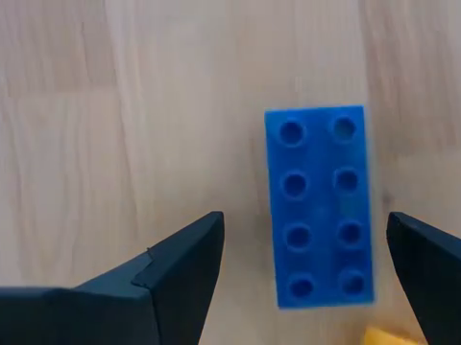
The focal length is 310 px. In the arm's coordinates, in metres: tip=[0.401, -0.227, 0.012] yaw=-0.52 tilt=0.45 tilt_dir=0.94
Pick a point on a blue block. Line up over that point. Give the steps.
Blue block: pixel (322, 205)
Where the gripper would land: (303, 229)
Error right in the picture ≈ 0.004 m
Error up in the picture ≈ 0.009 m
Picture right, in the arm's axes = (cos(yaw), sin(yaw)) = (cos(-0.52), sin(-0.52)) = (0.868, -0.497)
Picture up, in the arm's axes = (-sin(yaw), cos(yaw)) = (0.497, 0.868)
Move = error right × picture right + error up × picture up = 0.004 × (0.868, -0.497) + 0.009 × (0.497, 0.868) = (0.008, 0.006) m
New position = tip + move = (0.401, -0.227) + (0.008, 0.006) = (0.409, -0.221) m
Distance to move = √(0.008² + 0.006²) = 0.010 m
Lined up to begin with (within 0.02 m)? 0.010 < 0.02, so yes
